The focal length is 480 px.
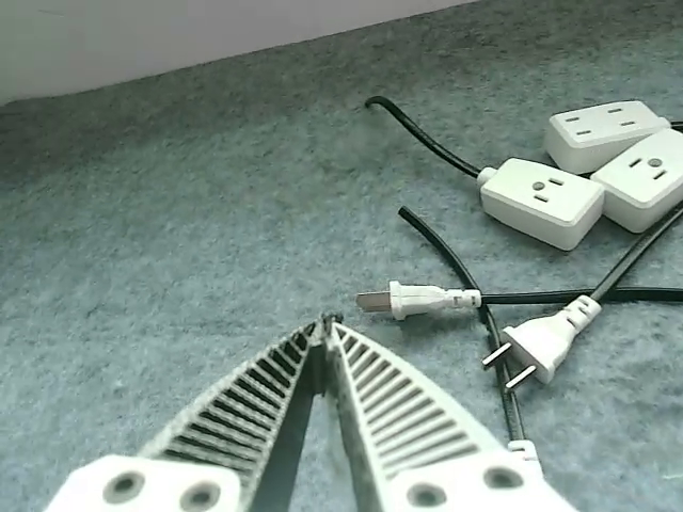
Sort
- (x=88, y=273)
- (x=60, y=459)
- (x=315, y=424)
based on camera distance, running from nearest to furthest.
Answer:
1. (x=315, y=424)
2. (x=60, y=459)
3. (x=88, y=273)

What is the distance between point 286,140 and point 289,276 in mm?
124

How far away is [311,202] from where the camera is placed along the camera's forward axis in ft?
0.949

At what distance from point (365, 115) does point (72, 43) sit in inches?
12.17

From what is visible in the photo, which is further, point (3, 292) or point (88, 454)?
point (3, 292)

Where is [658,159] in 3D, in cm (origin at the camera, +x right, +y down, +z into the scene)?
(14.2, -4.3, 21.5)

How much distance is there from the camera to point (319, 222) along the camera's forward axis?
0.905ft

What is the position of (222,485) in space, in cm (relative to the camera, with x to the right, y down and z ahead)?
(-1.7, 3.3, 6.9)

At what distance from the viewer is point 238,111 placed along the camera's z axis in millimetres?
381

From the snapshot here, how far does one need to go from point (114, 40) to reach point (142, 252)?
0.254 meters

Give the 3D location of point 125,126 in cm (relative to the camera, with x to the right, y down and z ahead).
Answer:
(-18.6, -11.2, 41.6)

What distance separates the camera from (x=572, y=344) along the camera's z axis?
0.193 meters

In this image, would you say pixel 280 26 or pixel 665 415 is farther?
pixel 280 26

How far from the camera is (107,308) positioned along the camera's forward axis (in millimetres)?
278

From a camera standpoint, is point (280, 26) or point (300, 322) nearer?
point (300, 322)

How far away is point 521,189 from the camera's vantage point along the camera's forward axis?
225 mm

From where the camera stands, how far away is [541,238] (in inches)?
8.80

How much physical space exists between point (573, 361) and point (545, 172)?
0.090 metres

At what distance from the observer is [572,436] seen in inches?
6.77

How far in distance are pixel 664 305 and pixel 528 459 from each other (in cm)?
8.6

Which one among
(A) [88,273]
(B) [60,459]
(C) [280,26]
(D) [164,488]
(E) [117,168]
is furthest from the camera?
(C) [280,26]

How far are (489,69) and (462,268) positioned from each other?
17.2cm

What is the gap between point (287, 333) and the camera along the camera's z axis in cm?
23.3
